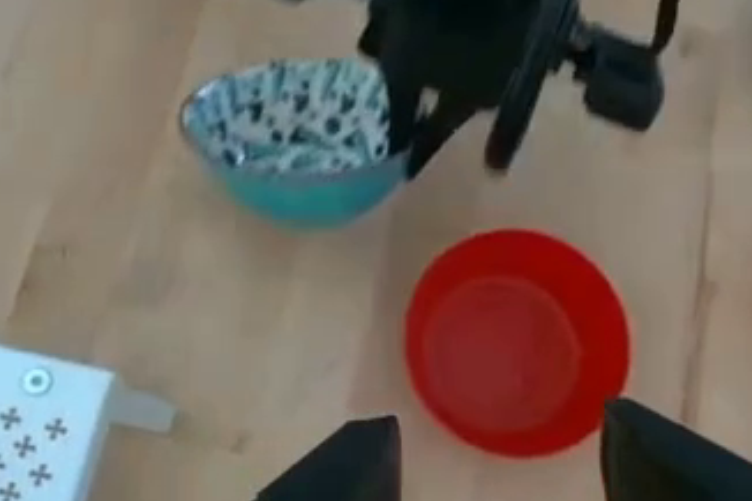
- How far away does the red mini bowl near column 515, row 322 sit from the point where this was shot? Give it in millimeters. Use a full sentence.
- The range from the camera to the red mini bowl near column 515, row 322 is 437 mm.
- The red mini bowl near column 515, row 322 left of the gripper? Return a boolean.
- False
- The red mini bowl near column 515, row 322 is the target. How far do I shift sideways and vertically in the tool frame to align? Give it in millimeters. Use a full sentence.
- Aligning the claw with the red mini bowl near column 515, row 322 in the gripper's frame takes 41 mm right and 108 mm down.
